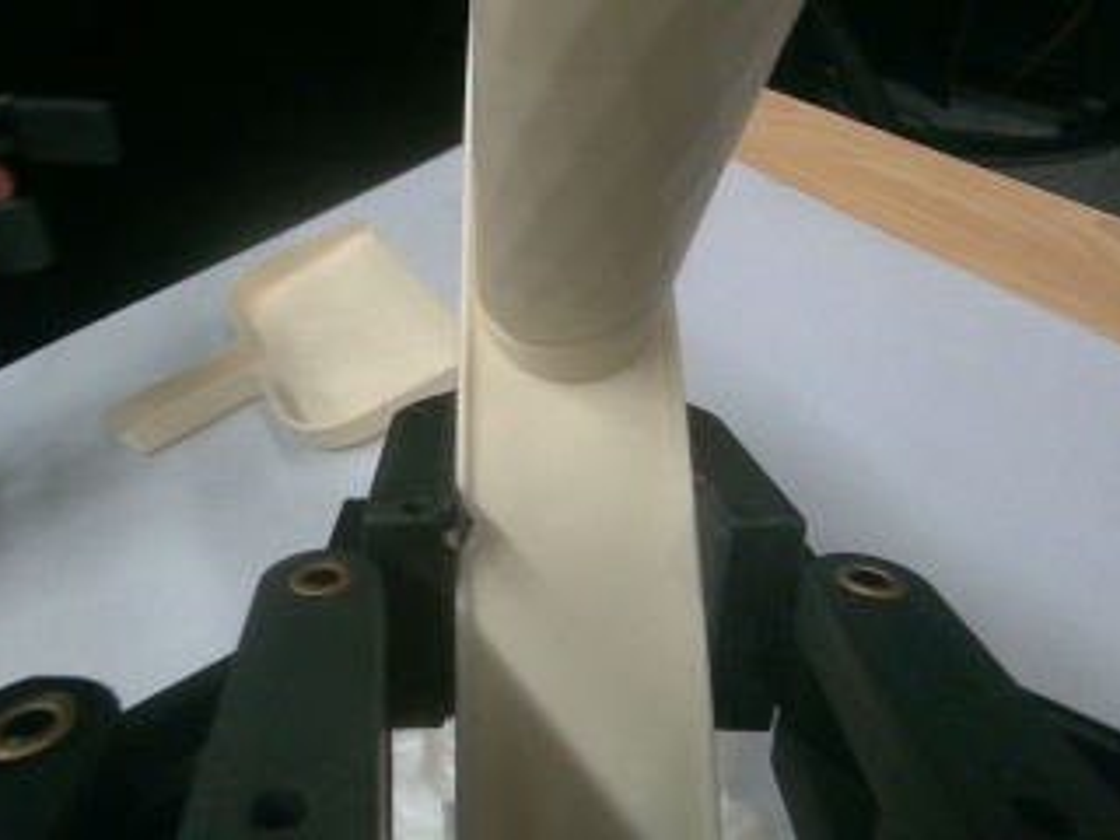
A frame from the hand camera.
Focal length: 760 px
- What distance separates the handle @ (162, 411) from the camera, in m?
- 0.387 m
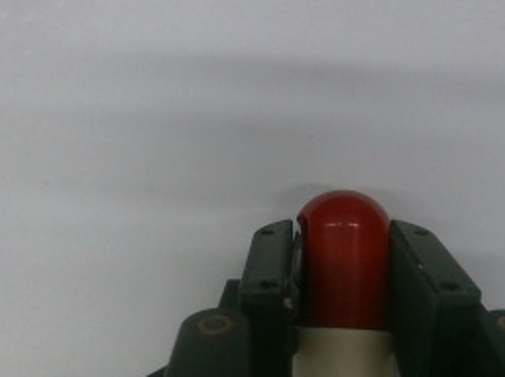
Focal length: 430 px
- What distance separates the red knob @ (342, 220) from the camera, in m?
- 0.089 m
